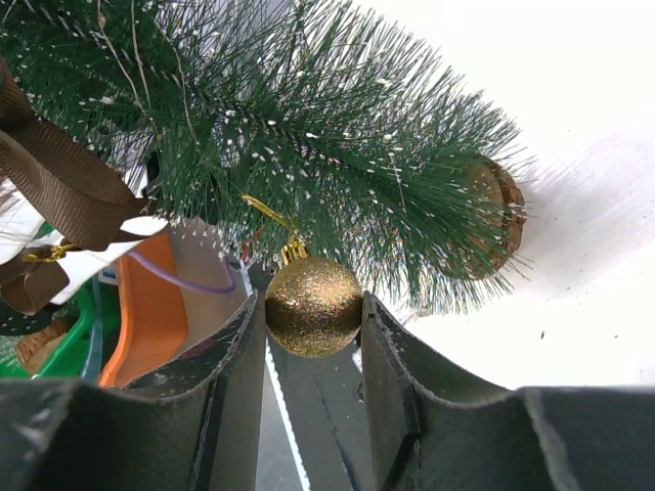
<question>Relative to my fingertips, how far to the side is the gold bauble?</question>
<answer>It's 0.1 cm left.</answer>
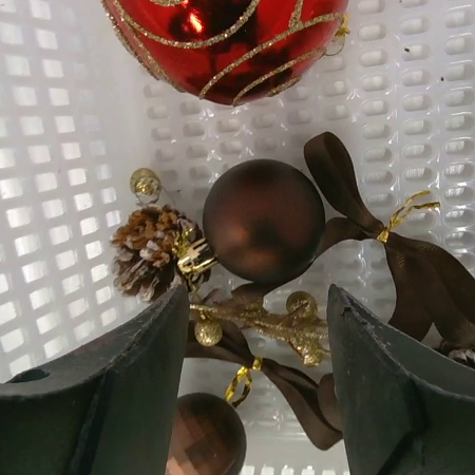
<question>Relative to my fingertips, how far to the side is the red bauble at (x=222, y=25)?</question>
<answer>It's 0.9 cm left.</answer>
